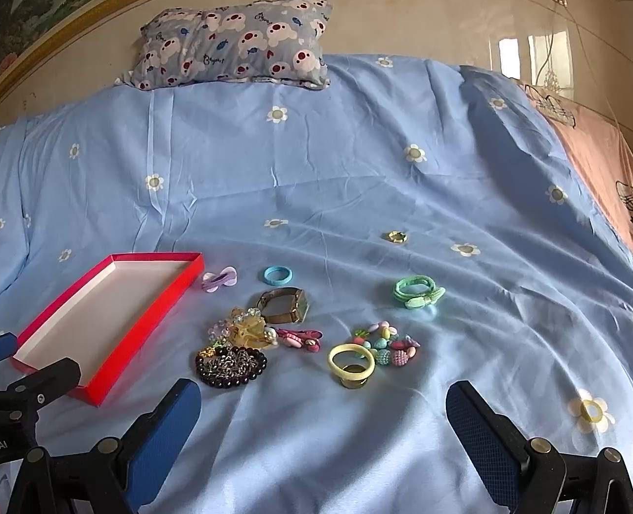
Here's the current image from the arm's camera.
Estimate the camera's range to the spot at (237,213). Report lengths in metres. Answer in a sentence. In camera coordinates, the spot at (237,213) has a depth of 0.60 m.
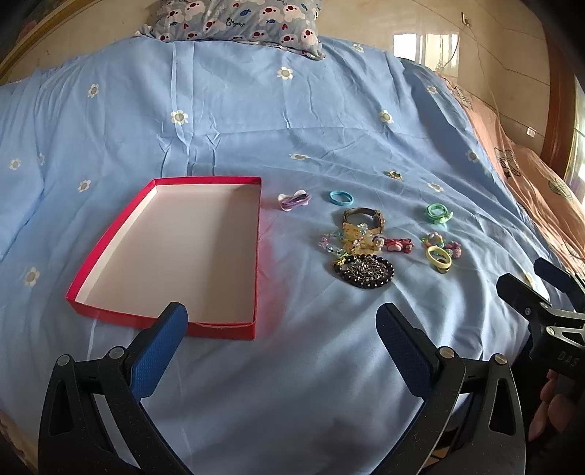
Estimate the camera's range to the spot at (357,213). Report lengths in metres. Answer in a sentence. In camera coordinates, the spot at (357,213) has a depth of 0.34 m.
